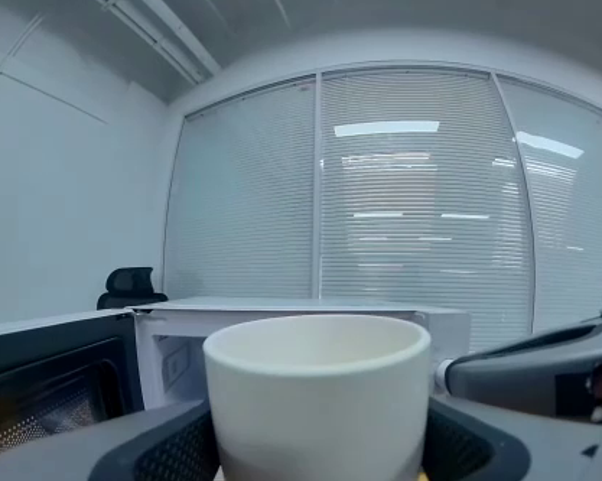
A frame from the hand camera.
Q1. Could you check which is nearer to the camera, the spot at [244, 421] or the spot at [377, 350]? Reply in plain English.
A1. Closer: the spot at [244, 421]

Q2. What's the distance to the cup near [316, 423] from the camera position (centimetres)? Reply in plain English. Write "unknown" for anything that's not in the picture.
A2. 4.6 cm, roughly.

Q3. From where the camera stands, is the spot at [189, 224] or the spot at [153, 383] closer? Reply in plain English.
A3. The spot at [153, 383].

